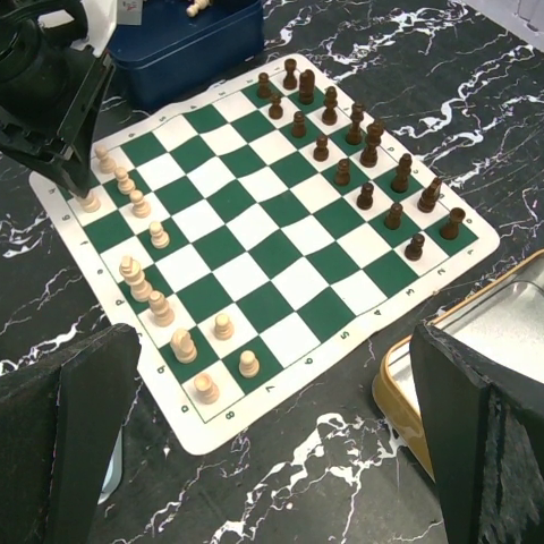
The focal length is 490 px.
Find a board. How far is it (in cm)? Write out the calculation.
Position in the image: (280, 257)
Endpoints: (110, 320), (405, 149)
Size in the image = √((405 - 110)² + (320 - 149)²) = 341 px
Actual size ≈ 33.1 cm
Depth = focal length × actual size / size in the image = 490 × 33.1 / 341 = 47.6 cm
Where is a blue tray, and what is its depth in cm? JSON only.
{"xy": [170, 53], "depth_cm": 49.7}
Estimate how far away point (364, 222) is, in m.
0.46
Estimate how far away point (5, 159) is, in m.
0.50
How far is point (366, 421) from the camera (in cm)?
37.5
